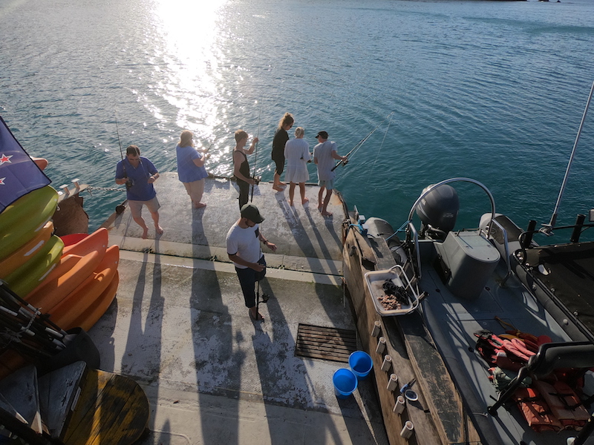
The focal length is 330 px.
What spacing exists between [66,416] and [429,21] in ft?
199

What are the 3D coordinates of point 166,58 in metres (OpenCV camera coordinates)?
(-11.42, -14.35, 28.80)

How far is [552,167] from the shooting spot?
1455cm

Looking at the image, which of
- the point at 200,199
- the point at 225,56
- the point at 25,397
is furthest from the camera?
the point at 225,56

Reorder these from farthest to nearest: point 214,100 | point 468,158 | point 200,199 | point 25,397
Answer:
1. point 214,100
2. point 468,158
3. point 200,199
4. point 25,397

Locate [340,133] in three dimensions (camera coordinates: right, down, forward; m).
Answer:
(2.26, -4.65, 17.08)

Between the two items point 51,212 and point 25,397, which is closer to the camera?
point 25,397

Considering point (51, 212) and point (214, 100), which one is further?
point (214, 100)

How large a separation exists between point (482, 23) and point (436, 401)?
6109cm

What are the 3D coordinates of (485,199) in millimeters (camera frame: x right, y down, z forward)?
(7372, -887, 12867)

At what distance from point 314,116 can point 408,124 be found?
17.3 ft

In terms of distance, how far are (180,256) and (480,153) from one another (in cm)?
1492

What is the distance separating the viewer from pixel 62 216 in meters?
6.52

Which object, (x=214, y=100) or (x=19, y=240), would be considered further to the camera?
(x=214, y=100)

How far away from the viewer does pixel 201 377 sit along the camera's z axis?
4430mm

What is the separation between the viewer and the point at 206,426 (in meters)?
3.92

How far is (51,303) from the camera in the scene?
4.38 meters

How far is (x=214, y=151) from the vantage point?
15.2m

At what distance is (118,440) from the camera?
351 cm

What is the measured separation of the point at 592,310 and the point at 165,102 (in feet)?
70.0

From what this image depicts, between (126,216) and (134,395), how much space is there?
458cm

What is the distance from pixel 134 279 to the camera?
5.83m

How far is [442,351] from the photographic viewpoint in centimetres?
433
